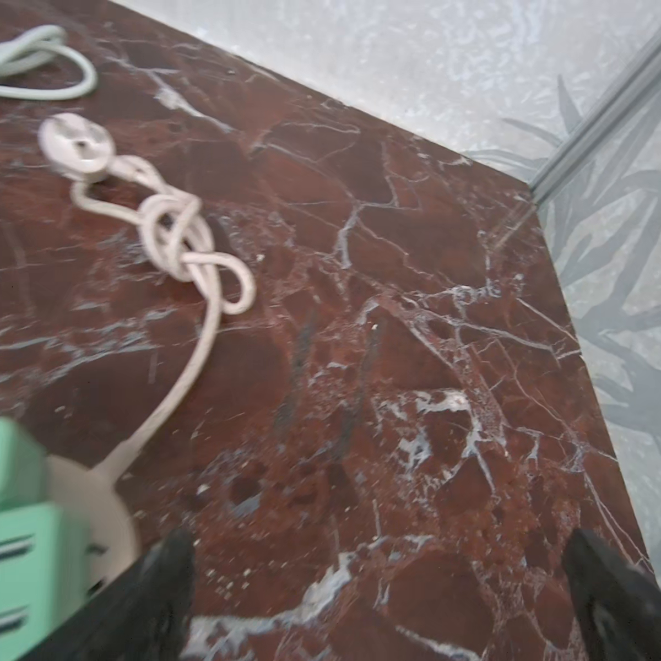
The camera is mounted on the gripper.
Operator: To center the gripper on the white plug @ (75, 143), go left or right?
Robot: Left, that's it.
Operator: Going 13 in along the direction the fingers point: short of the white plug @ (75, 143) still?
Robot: No.
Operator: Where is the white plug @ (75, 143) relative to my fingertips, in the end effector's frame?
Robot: Move 7.4 in left, 3.2 in up and 8.0 in forward.
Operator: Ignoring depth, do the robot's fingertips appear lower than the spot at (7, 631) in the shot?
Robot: No.
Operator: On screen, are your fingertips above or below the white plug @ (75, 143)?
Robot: In the shot, the fingertips are below the white plug @ (75, 143).
